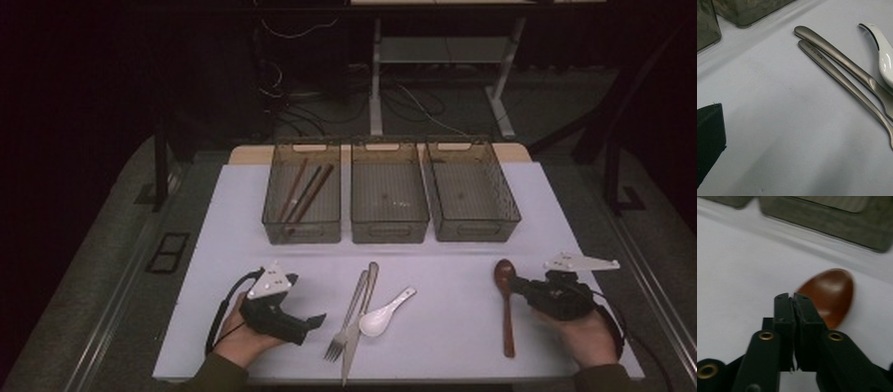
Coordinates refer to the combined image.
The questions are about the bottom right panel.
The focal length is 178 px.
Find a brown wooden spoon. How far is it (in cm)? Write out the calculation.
Location: (828, 294)
Edges: (817, 275), (848, 310)
Size in pixels = √((848 - 817)² + (310 - 275)²) = 47 px
Physical size ≈ 3.6 cm
Depth = focal length × physical size / size in pixels = 178 × 3.6 / 47 = 13.6 cm
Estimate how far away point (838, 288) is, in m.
0.129
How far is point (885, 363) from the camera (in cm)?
11.6
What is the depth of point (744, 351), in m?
0.132
